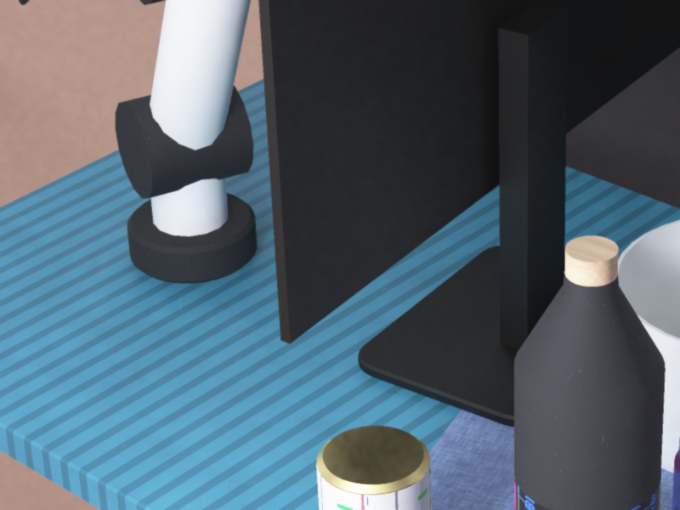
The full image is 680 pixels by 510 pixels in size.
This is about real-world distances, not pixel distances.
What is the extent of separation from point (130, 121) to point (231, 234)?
128 mm

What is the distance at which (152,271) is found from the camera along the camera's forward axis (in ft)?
6.011

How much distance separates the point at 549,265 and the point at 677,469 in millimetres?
310

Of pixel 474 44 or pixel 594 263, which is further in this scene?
pixel 474 44

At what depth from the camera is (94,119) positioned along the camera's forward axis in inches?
160.07

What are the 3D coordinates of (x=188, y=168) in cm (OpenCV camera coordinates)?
(-12.4, -7.0, 178.6)

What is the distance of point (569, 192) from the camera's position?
76.35 inches

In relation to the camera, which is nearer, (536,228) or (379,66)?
(379,66)

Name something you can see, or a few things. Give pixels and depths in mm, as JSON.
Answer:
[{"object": "bottle", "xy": [588, 395], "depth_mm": 1241}]

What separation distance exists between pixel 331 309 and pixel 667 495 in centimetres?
27.8

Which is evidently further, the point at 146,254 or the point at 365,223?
the point at 146,254

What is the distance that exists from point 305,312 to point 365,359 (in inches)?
9.35

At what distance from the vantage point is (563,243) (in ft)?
5.572

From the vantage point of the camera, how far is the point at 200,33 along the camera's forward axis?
1661 millimetres

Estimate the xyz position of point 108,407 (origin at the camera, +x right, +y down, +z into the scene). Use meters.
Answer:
(-0.178, 0.117, 1.677)

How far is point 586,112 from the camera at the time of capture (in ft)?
5.671

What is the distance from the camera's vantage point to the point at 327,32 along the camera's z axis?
1.401 meters

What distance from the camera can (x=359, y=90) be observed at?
145.0 centimetres
